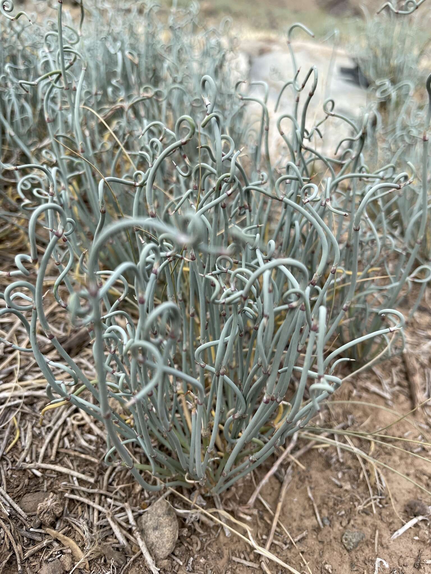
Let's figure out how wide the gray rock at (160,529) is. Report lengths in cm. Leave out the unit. 2.6
